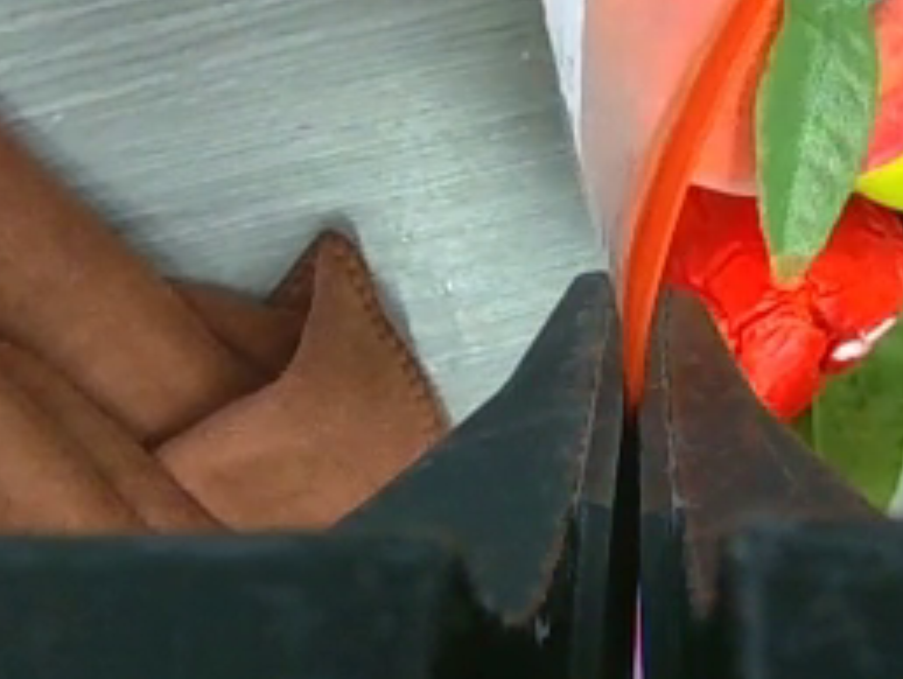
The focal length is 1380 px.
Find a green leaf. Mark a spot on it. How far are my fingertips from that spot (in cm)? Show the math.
Where the fingertips would meet: at (624, 306), depth ≈ 14.9 cm
Green leaf: at (810, 106), depth ≈ 18.6 cm
Forward = object depth - fingertip depth = 18.6 - 14.9 = 3.7 cm
Right of the fingertips ≈ 2.4 cm
Down from the fingertips ≈ -2.3 cm
Distance = √(forward² + right² + down²) = √(3.7² + 2.4² + (-2.3)²) = 5.0 cm
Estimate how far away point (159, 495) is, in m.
0.317
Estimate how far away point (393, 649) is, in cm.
3.6
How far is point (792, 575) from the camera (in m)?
0.036
